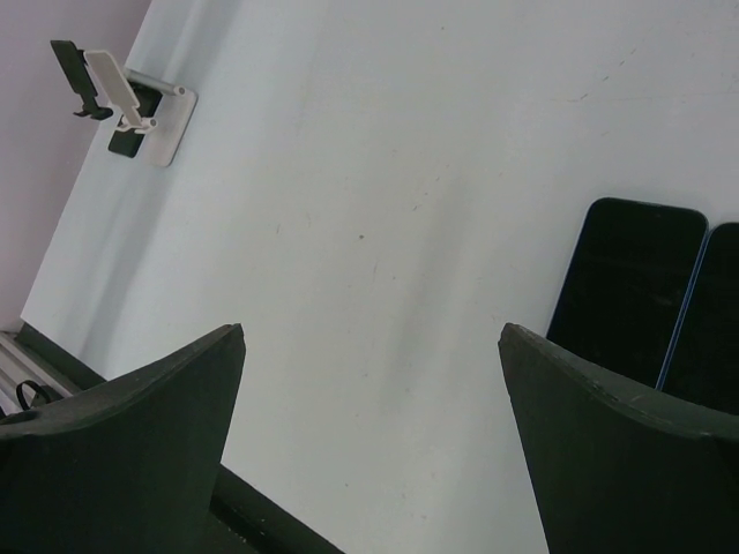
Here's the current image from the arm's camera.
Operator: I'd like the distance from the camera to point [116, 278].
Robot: It's 60.4 cm away.
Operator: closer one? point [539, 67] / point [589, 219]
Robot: Point [589, 219] is closest.
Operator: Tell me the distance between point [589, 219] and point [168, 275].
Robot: Roughly 46.7 cm in a straight line.
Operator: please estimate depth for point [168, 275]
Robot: It's about 54.9 cm away.
